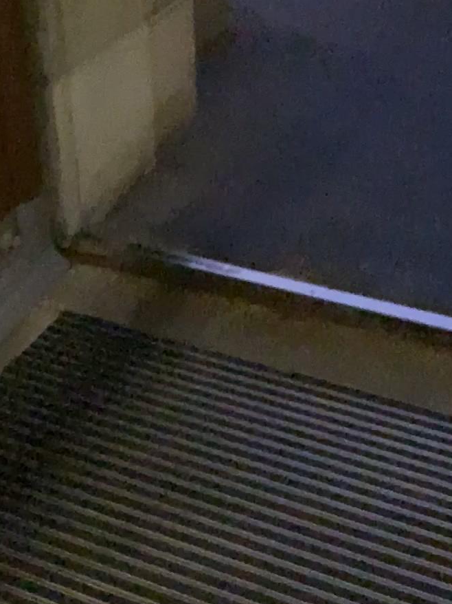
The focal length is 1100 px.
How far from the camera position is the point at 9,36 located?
229 centimetres

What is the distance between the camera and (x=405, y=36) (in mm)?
4005

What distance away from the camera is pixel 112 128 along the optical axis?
9.17ft

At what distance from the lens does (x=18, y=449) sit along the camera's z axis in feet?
7.23

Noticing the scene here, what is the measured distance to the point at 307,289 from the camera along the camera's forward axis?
2571 millimetres

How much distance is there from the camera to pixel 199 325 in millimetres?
2524

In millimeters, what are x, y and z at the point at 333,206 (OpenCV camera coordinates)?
(288, -254, 2918)

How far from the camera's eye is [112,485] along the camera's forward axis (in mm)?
2121

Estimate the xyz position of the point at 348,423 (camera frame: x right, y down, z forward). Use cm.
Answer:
(25, 24, 225)

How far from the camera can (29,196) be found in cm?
255

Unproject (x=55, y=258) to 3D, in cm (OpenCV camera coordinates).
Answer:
(-41, -11, 265)

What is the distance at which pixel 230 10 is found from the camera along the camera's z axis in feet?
14.0
